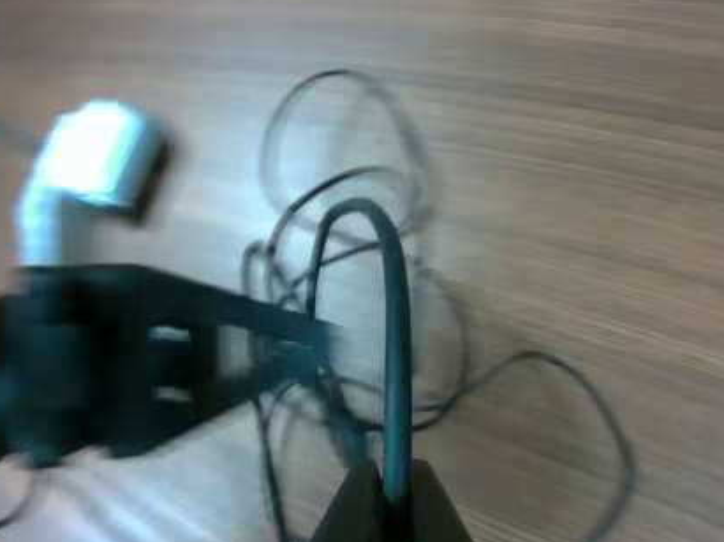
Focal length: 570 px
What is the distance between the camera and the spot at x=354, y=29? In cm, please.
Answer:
Approximately 48 centimetres
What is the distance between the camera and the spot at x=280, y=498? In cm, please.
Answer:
Approximately 41 centimetres
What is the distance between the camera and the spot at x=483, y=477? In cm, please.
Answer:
Approximately 36 centimetres
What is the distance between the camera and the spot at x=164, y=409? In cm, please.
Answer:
Approximately 20 centimetres
